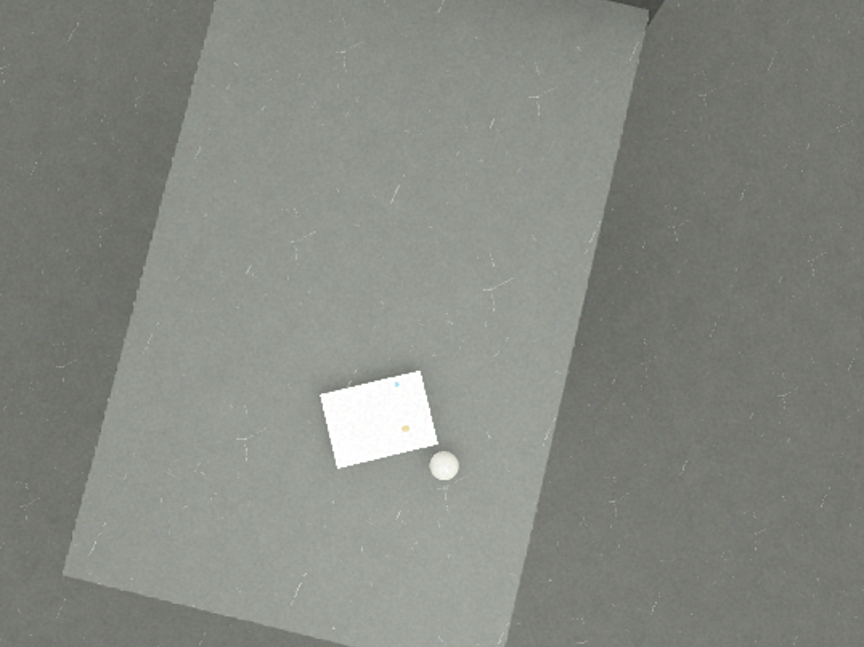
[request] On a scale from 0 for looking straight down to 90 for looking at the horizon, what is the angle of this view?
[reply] Approx. 7°
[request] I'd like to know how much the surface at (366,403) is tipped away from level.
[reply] Approx. 0°
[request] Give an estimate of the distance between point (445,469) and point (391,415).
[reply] Approx. 4.2in
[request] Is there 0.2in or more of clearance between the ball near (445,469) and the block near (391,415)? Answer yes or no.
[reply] Yes
